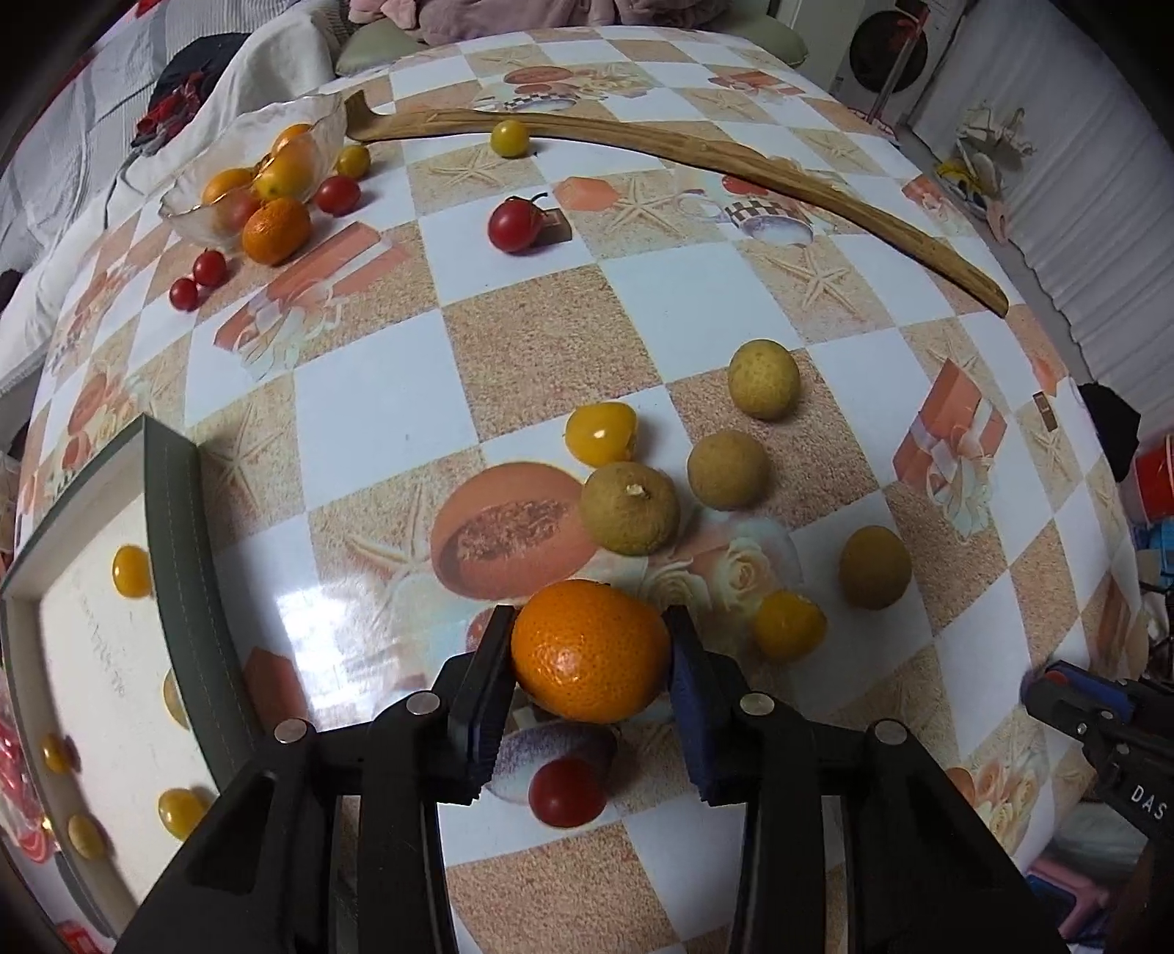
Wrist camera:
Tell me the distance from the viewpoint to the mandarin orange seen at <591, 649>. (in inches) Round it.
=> roughly 4 inches
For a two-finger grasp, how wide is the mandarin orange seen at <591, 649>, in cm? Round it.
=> roughly 4 centimeters
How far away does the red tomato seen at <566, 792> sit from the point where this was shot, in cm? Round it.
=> roughly 10 centimeters
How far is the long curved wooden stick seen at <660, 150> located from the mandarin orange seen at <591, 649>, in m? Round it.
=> roughly 0.25 meters
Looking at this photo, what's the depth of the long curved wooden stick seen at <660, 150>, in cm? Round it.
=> roughly 19 centimeters
